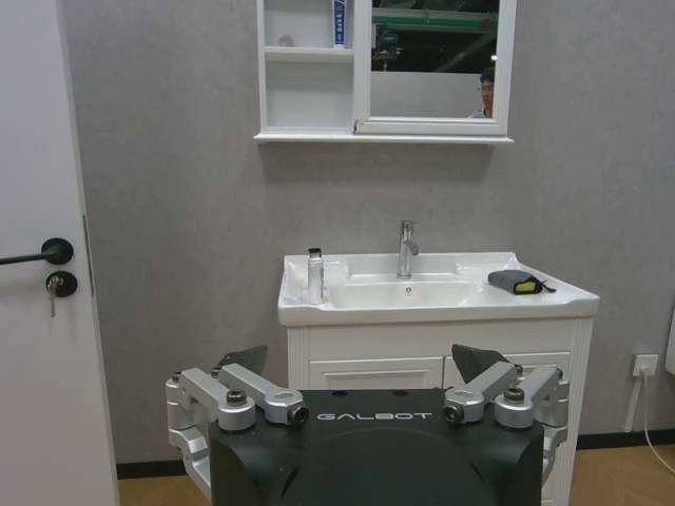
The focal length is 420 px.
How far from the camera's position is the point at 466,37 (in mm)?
1246

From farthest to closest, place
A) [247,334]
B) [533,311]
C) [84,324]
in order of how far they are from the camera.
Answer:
[247,334] → [533,311] → [84,324]

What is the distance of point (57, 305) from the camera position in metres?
0.801

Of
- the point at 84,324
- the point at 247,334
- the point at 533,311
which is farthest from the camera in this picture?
the point at 247,334

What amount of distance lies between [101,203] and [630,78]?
5.953 ft

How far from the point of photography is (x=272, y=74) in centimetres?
129.0

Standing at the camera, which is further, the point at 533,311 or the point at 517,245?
the point at 517,245

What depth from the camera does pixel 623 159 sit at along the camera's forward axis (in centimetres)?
146.5

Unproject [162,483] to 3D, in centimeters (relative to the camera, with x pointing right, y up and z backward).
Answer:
(-64.2, -82.0, -150.3)

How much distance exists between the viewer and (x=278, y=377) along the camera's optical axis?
4.839ft

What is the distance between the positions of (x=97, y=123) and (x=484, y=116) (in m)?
1.206

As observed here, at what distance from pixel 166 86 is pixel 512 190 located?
1.188m

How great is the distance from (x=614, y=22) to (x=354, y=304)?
126.6cm

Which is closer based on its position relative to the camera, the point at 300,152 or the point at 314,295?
the point at 314,295

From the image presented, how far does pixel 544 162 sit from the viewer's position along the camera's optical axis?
1439mm

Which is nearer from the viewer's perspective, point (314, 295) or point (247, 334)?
point (314, 295)

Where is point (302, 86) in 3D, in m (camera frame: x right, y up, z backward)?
(-0.116, 0.542, -1.306)

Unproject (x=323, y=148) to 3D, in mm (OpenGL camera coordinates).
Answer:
(-51, 361, -1353)

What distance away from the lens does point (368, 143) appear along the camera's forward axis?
4.474 ft

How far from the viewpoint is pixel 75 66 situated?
121.6 cm

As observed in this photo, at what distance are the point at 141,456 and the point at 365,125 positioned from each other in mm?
1417

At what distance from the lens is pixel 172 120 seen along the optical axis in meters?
1.297

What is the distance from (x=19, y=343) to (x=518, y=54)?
1.572 meters
